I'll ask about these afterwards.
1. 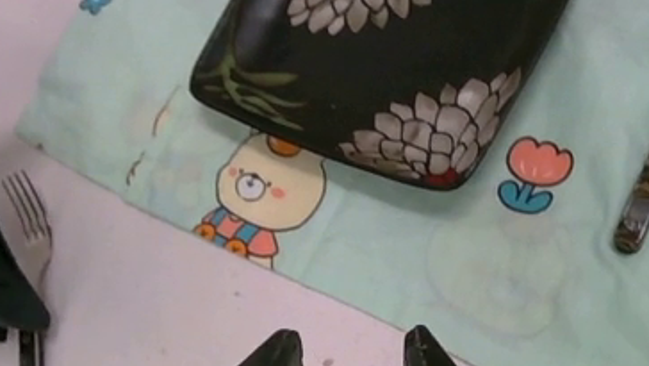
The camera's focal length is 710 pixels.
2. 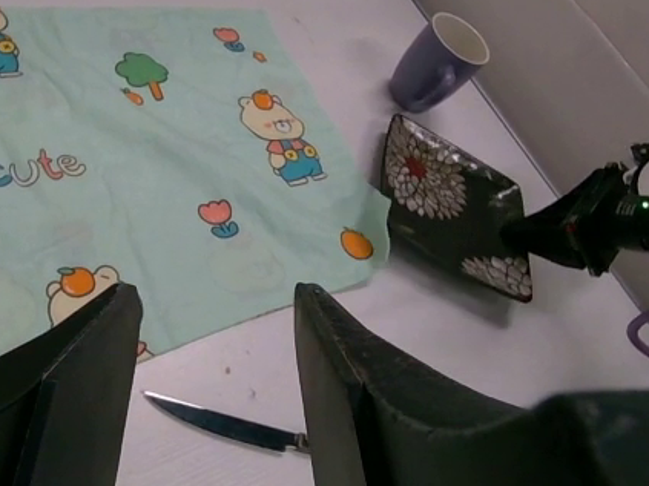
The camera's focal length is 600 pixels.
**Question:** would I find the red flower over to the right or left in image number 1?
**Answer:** right

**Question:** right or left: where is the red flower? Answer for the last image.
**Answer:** left

